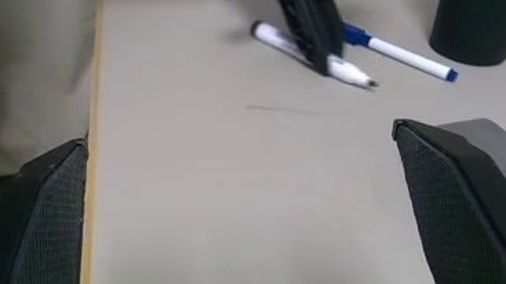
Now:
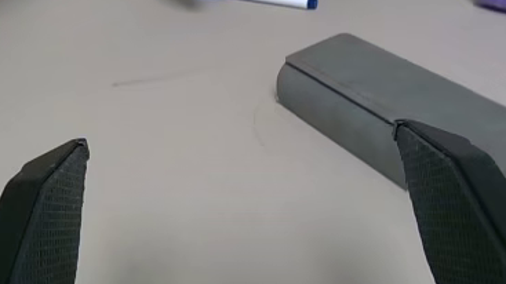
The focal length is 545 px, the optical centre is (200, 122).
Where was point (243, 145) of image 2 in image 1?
[362, 201]
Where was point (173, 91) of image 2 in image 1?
[302, 128]
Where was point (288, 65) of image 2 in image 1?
hidden
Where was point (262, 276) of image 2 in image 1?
out of view
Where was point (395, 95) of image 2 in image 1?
out of view
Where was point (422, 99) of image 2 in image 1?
out of view
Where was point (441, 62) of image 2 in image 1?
out of view
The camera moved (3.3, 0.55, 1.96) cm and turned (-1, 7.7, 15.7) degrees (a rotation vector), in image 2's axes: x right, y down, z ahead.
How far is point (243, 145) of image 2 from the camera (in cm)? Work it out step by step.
In image 1: (362, 201)
Lens distortion: small
Corrected for the turn = (362, 201) rotated by (1, -7.7, -15.7) degrees = (299, 154)
Disparity in x = 299 - 243 = 56 px
Pixels from centre = 299 - 200 = 99 px
Depth = (focal length × move right - pixels from centre × move ahead) / disparity = (545 × 3.3 - 99 × 1.96) / 56 = (1798.5 - 194.04) / 56 = 1604.46 / 56 = 28.7 cm
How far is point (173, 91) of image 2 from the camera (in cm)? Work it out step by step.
In image 1: (302, 128)
Lens distortion: small
Corrected for the turn = (302, 128) rotated by (1, -7.7, -15.7) degrees = (225, 101)
Disparity in x = 225 - 173 = 52 px
Pixels from centre = 225 - 200 = 25 px
Depth = (focal length × move right - pixels from centre × move ahead) / disparity = (545 × 3.3 - 25 × 1.96) / 52 = (1798.5 - 49) / 52 = 1749.5 / 52 = 33.6 cm
